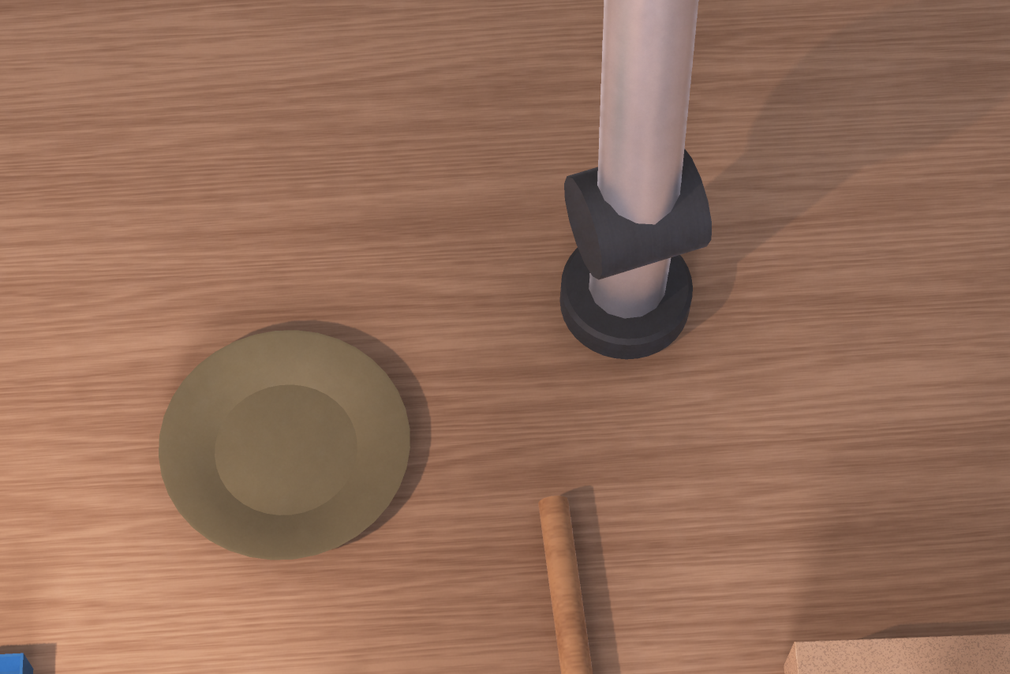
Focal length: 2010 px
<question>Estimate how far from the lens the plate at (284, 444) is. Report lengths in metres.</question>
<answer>About 1.69 m</answer>
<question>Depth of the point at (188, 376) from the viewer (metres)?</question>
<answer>About 1.70 m</answer>
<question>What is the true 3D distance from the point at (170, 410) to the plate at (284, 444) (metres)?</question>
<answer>About 0.10 m</answer>
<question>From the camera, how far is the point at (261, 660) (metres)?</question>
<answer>About 1.61 m</answer>
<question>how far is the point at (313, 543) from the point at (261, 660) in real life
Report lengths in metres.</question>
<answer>About 0.10 m</answer>
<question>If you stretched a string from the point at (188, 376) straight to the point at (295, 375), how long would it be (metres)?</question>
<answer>About 0.09 m</answer>
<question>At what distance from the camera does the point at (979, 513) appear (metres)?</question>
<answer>About 1.68 m</answer>
